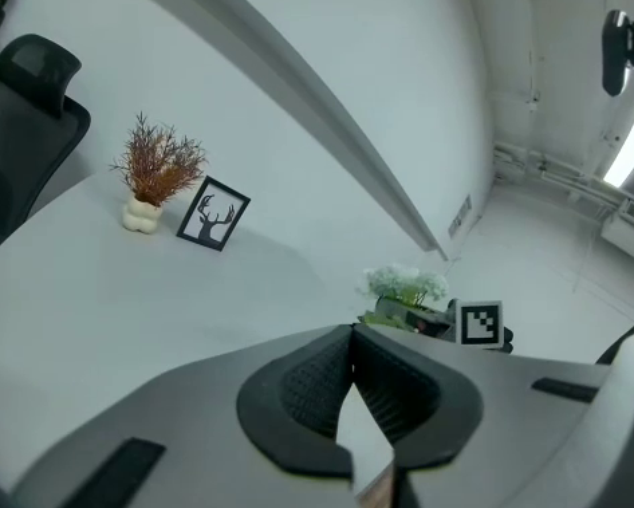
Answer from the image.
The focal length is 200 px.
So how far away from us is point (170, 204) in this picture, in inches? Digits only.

25.9

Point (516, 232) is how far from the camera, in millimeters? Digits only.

1987

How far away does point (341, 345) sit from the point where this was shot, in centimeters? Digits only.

9.9

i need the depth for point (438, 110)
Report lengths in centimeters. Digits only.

99.4

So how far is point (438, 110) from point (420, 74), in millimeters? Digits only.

330

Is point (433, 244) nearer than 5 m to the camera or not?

Yes

